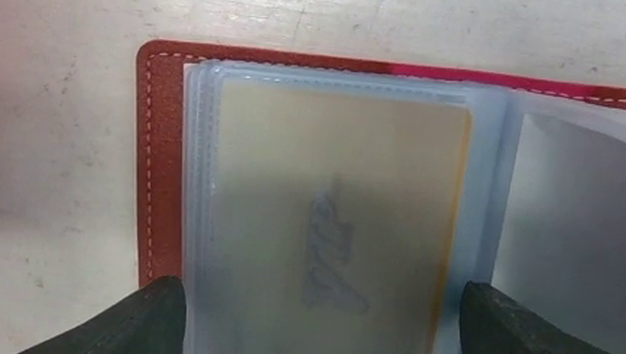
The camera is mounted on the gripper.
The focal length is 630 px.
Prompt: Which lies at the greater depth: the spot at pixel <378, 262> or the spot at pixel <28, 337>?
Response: spot at pixel <28, 337>

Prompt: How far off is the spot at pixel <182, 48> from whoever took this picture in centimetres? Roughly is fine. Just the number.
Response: 15

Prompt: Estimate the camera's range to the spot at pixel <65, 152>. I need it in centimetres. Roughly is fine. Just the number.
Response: 16

